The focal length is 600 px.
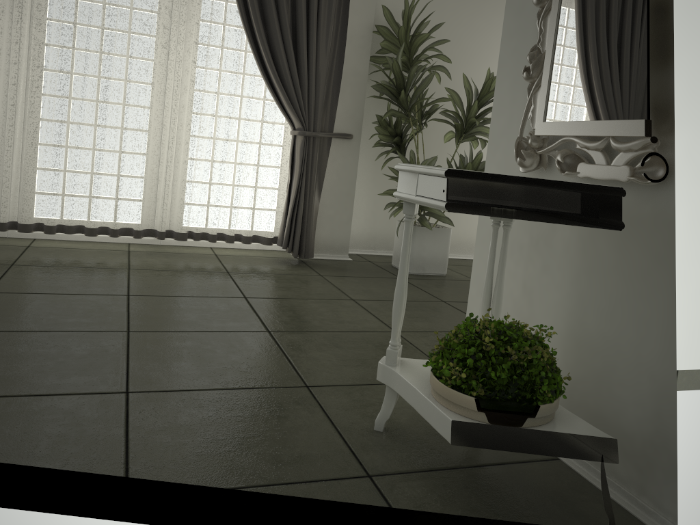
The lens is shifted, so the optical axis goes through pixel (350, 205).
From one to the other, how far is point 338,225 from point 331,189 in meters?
0.29

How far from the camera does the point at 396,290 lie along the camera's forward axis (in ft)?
5.78

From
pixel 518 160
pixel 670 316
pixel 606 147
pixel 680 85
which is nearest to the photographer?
pixel 670 316

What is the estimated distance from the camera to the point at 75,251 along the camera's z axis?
393 centimetres

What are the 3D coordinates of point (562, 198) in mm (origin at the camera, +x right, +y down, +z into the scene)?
(546, -18, 1552)

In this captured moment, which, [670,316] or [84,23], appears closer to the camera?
[670,316]

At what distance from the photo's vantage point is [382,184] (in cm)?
509

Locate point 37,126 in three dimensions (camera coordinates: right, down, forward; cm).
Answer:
(-197, -50, 381)

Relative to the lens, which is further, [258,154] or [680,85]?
[258,154]

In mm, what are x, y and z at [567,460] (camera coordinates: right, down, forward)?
(627, 736, 1743)

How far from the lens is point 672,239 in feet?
4.88

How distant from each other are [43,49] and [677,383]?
157 inches

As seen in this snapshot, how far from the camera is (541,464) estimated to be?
5.61 ft

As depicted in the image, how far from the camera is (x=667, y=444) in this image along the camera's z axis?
1.46m

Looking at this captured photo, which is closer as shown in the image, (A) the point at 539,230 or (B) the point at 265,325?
(A) the point at 539,230

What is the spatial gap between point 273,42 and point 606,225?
3032 mm

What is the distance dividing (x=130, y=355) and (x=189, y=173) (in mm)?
2117

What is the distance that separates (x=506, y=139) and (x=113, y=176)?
2.87 m

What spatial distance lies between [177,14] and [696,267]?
343cm

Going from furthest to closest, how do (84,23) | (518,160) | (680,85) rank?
(84,23)
(680,85)
(518,160)

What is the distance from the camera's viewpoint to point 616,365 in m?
1.62

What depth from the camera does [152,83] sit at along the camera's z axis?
401cm

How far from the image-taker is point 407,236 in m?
1.75
